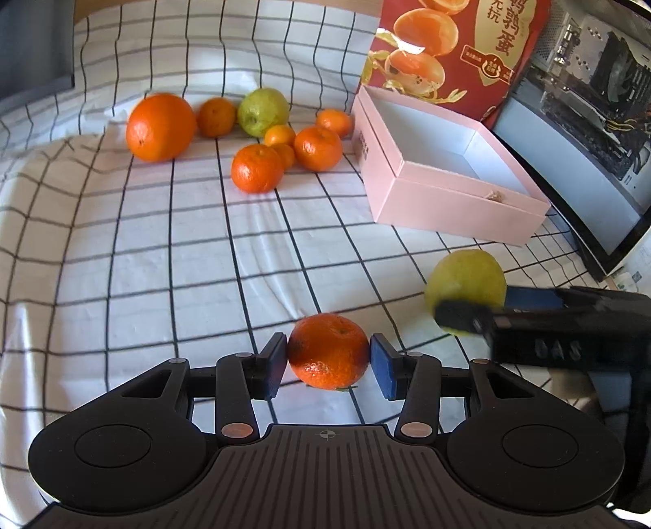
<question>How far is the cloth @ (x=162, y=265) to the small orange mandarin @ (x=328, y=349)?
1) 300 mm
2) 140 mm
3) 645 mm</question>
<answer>2</answer>
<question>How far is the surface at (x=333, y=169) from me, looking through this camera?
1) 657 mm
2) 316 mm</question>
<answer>2</answer>
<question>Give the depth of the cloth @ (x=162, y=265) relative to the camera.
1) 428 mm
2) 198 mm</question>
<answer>2</answer>
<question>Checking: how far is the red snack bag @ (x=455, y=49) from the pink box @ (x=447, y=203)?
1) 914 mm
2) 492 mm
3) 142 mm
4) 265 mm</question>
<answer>4</answer>
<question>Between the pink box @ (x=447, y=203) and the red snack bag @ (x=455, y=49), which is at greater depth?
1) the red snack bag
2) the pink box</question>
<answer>1</answer>
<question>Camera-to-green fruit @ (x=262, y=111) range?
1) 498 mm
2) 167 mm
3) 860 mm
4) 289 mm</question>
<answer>4</answer>
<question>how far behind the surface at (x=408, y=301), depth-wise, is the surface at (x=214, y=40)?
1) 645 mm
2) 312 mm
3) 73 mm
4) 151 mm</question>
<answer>3</answer>
